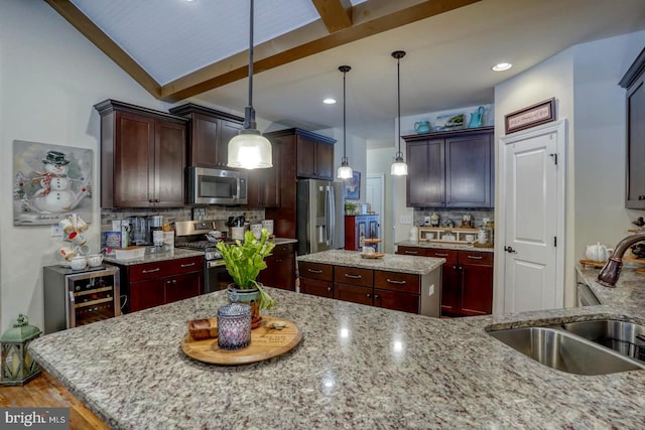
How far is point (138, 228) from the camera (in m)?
3.697
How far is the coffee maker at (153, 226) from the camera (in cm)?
378.9
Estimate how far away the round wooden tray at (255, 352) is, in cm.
111.1
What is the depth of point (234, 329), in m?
1.095
